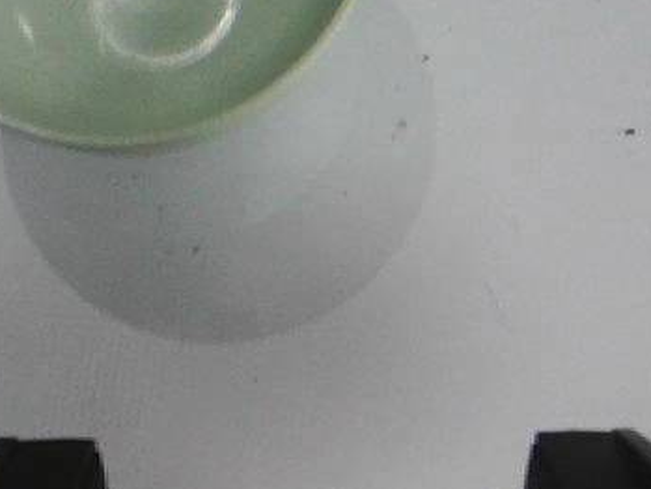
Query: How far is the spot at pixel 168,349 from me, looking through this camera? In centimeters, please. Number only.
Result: 27.6
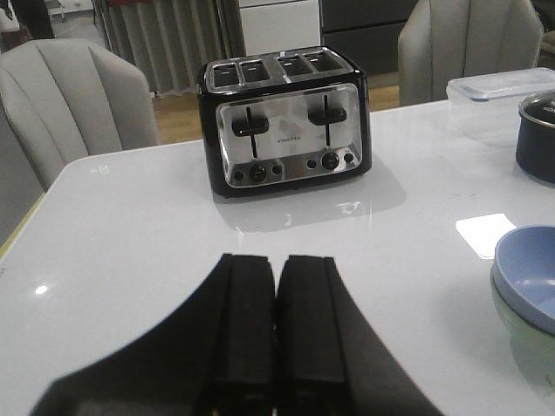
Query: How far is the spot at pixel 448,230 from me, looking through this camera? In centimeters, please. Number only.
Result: 56.1
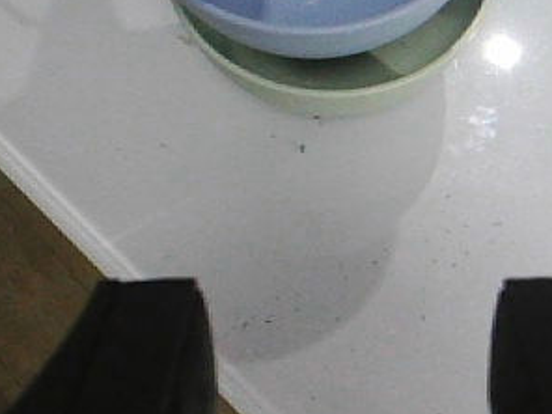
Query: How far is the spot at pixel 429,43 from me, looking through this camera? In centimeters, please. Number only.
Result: 35.2
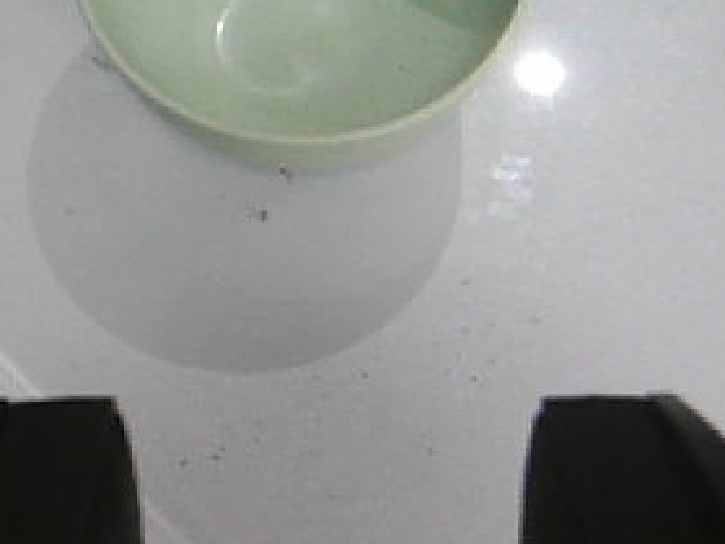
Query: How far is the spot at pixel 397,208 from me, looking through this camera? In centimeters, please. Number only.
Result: 39.5
